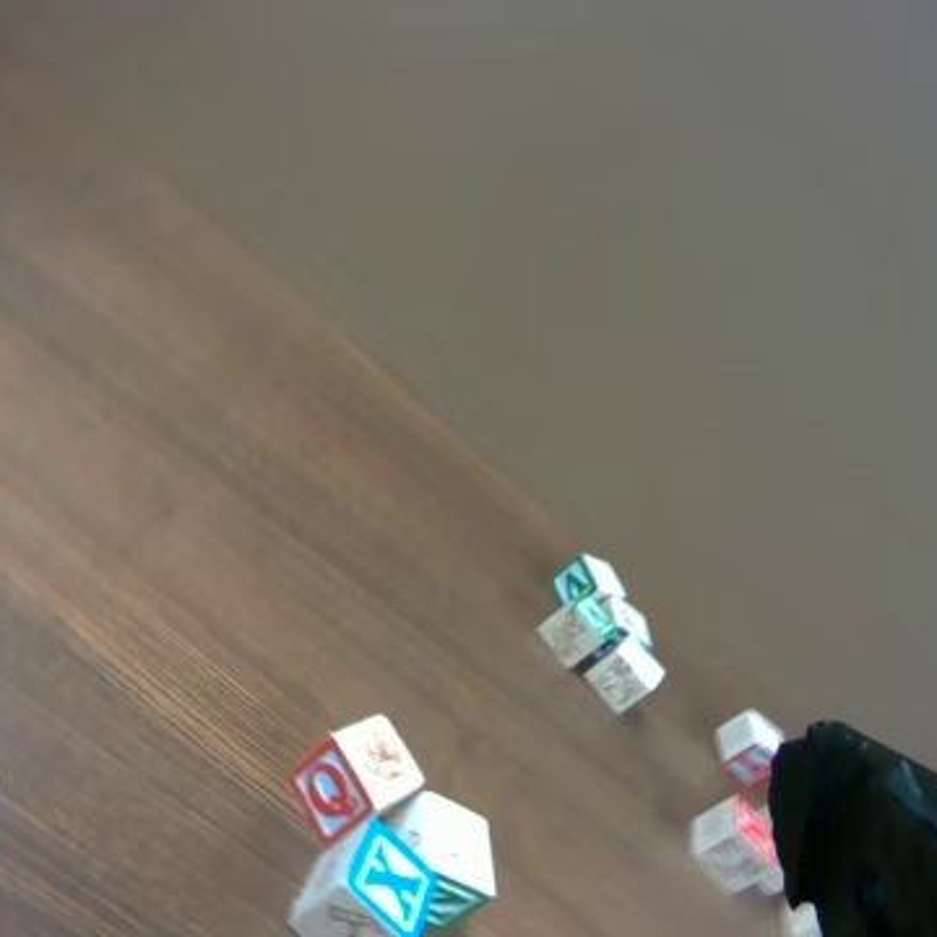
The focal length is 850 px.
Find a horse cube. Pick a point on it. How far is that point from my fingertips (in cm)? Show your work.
Where the fingertips would meet: at (380, 769), depth ≈ 9.5 cm
Horse cube: at (355, 776), depth ≈ 28.7 cm
Ahead = object depth - fingertip depth = 28.7 - 9.5 = 19.2 cm
Right of the fingertips ≈ -1.0 cm
Down from the fingertips ≈ 7.1 cm
Distance = √(ahead² + right² + down²) = √(19.2² + (-1.0)² + 7.1²) = 20.5 cm
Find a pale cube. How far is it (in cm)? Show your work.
Position in the image: (628, 675)
Opposite edges: (599, 696), (649, 654)
Size in the image = √((649 - 599)² + (696 - 654)²) = 65 px
Real size ≈ 3.8 cm
Depth = focal length · real size / size in the image = 850 · 3.8 / 65 = 49.7 cm
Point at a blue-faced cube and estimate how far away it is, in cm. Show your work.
Position in the image: (368, 894)
Opposite edges: (308, 878), (435, 878)
Size in the image = 435 - 308 = 127 px
Real size ≈ 4.1 cm
Depth = focal length · real size / size in the image = 850 · 4.1 / 127 = 27.4 cm
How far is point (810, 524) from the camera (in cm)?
60.2
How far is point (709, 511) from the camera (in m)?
0.62
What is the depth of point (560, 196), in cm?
55.1
